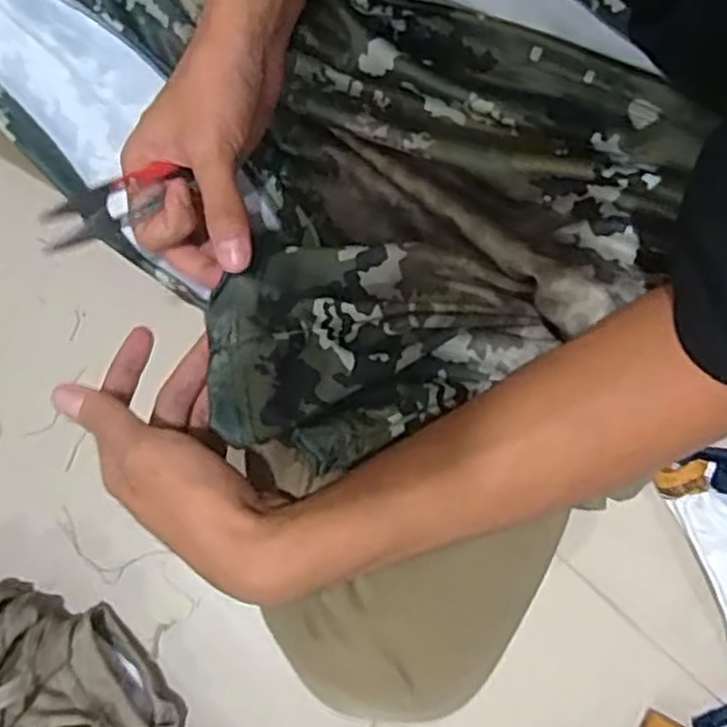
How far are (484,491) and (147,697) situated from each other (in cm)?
33.9

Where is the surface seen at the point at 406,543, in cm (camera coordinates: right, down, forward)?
(1.8, 7.3, 32.3)

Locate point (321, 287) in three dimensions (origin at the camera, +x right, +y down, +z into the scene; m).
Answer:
(-0.023, -0.042, 0.398)

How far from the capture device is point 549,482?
12.61 inches

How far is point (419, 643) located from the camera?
0.346 m

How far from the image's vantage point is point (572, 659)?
557 millimetres

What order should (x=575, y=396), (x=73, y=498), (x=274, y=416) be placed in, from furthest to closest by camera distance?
(x=73, y=498), (x=274, y=416), (x=575, y=396)

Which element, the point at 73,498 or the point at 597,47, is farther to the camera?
the point at 73,498

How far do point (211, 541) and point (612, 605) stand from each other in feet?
1.159

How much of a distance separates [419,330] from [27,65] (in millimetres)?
304

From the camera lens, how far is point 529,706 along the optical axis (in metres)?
0.552

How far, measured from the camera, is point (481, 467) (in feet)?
1.041

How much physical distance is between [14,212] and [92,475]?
0.724 ft

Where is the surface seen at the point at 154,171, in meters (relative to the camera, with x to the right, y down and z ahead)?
(-0.110, -0.103, 0.390)

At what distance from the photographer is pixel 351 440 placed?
0.345 metres

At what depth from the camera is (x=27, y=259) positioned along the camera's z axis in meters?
0.589

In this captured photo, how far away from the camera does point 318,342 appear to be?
375mm

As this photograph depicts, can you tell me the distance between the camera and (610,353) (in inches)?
12.70

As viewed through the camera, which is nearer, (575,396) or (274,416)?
(575,396)

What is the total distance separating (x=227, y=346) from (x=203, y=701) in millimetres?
307

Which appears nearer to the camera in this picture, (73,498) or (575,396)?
(575,396)

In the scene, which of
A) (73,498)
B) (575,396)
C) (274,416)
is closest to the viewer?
(575,396)

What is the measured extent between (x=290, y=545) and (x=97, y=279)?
355 mm
